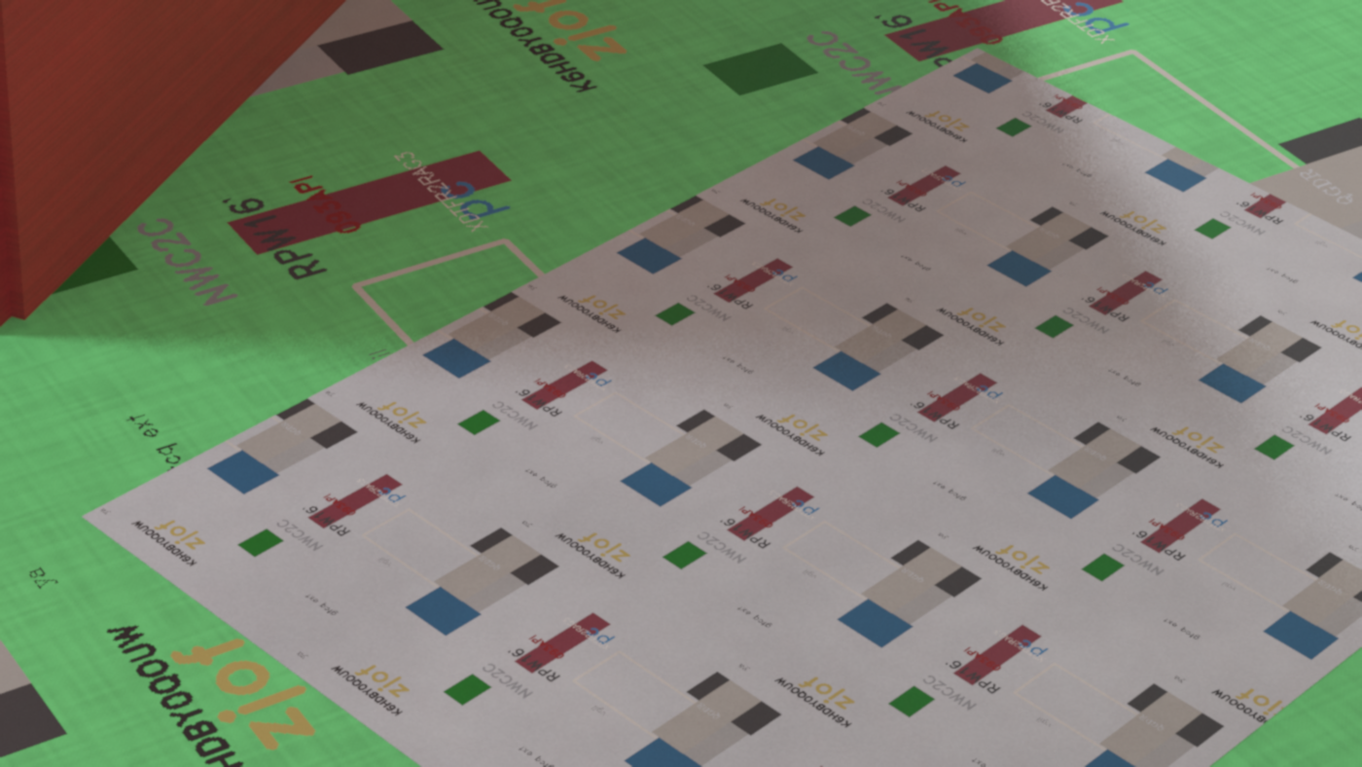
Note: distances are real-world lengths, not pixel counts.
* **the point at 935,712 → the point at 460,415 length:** 136 mm
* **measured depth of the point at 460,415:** 725 mm
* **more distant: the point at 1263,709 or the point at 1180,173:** the point at 1180,173
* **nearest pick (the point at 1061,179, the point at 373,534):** the point at 373,534
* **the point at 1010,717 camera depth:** 653 mm
